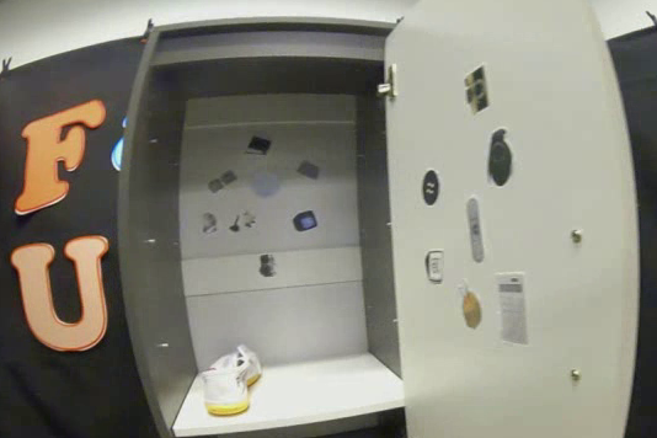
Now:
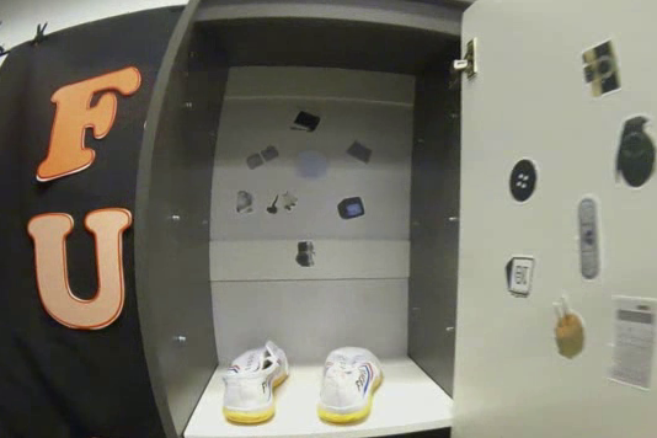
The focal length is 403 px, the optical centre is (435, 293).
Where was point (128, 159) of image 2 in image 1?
[102, 189]
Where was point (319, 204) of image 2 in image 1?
[276, 220]
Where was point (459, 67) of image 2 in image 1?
[383, 90]
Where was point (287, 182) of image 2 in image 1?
[246, 202]
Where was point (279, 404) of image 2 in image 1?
[254, 398]
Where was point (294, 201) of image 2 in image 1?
[254, 218]
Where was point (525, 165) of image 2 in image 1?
[431, 174]
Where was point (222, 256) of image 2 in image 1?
[193, 273]
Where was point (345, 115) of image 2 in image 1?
[293, 137]
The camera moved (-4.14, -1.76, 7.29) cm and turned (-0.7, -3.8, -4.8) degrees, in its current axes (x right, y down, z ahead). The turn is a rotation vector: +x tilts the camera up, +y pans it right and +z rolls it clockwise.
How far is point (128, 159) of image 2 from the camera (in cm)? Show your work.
Match in image 1: (102, 189)
Lens distortion: too large to triangulate
Estimated depth ≈ 56.8 cm
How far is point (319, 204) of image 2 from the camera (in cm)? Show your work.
Match in image 1: (276, 220)
Lens distortion: too large to triangulate
Estimated depth ≈ 64.2 cm
